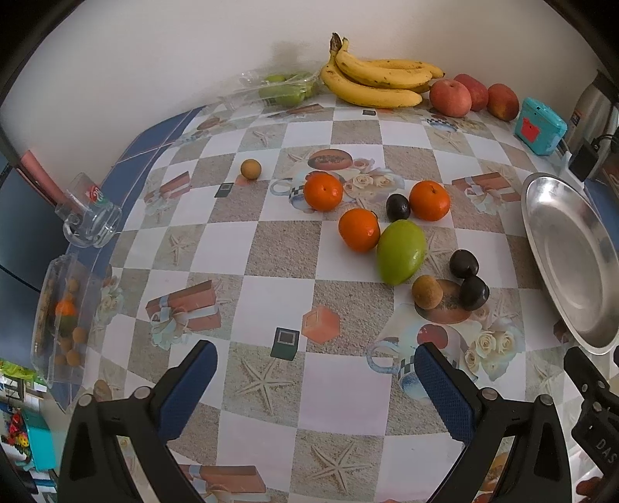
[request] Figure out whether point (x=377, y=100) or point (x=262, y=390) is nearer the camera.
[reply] point (x=262, y=390)
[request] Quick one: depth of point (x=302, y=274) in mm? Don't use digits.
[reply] two hundred six millimetres
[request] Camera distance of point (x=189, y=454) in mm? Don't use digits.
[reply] one hundred forty-seven millimetres
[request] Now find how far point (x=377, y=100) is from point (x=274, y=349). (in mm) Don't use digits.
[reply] three hundred sixty-nine millimetres
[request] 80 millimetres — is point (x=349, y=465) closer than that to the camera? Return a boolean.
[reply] false
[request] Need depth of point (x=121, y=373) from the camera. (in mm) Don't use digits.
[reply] one hundred eighty-seven millimetres
